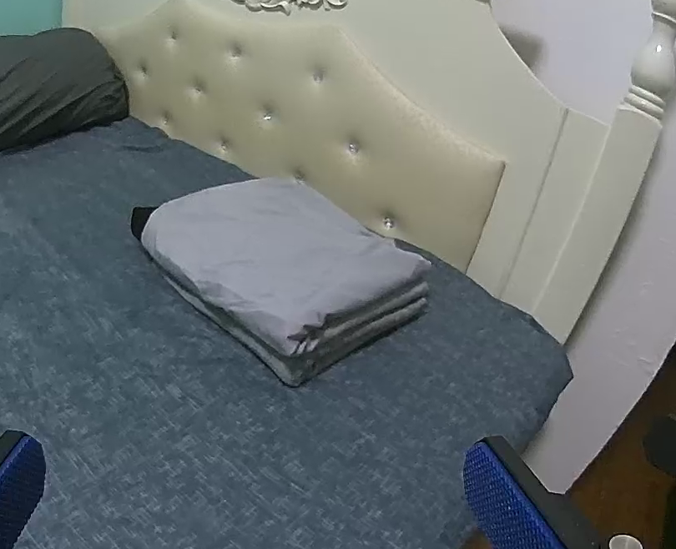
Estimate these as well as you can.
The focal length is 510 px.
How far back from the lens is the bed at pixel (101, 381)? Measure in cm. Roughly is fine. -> roughly 52 centimetres
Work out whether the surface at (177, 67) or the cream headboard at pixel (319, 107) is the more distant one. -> the surface at (177, 67)
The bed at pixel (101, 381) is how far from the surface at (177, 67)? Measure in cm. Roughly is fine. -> roughly 76 centimetres
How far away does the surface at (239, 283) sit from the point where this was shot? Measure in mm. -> roughly 588 millimetres
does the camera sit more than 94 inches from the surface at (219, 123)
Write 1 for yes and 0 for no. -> 0
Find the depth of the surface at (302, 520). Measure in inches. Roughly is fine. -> roughly 17 inches
